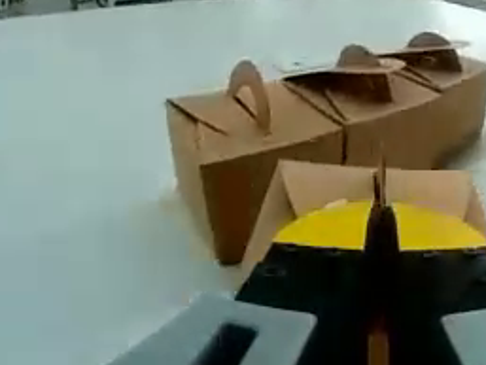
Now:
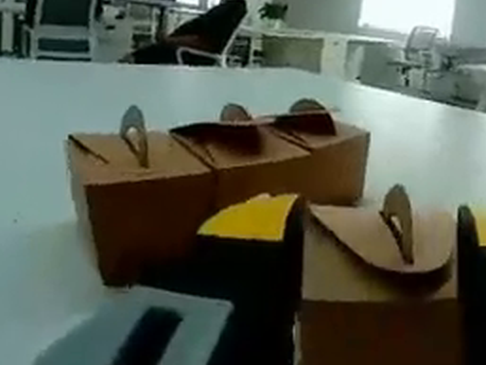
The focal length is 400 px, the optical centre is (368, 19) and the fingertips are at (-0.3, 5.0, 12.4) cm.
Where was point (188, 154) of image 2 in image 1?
[309, 108]
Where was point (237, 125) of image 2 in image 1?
[364, 73]
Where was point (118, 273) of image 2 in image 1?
[235, 252]
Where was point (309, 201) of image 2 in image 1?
[427, 165]
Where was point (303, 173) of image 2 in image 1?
[433, 116]
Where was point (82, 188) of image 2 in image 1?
[194, 164]
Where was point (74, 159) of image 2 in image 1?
[177, 126]
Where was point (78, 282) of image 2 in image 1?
[189, 261]
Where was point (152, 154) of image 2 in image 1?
[273, 118]
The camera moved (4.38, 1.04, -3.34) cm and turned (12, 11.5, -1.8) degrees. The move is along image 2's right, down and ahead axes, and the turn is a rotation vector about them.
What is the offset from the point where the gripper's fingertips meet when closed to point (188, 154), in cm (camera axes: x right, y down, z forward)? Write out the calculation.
Same point in image 1: (309, 108)
Lens distortion: too large to triangulate
Depth by eye: about 27.3 cm
Right of the camera: about -13.9 cm
Down from the camera: about 10.3 cm
Offset = (right, down, depth) - fingertips = (-13.9, 10.3, 27.3) - (-0.3, 5.0, 12.4) = (-13.6, 5.3, 14.9) cm
Would the fingertips close on that exact spot? no
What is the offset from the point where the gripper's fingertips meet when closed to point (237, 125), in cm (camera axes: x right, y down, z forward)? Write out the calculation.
Same point in image 1: (364, 73)
Lens distortion: too large to triangulate
Depth by eye: about 30.4 cm
Right of the camera: about -10.6 cm
Down from the camera: about 8.6 cm
Offset = (right, down, depth) - fingertips = (-10.6, 8.6, 30.4) - (-0.3, 5.0, 12.4) = (-10.3, 3.6, 18.0) cm
Would the fingertips close on that exact spot? no
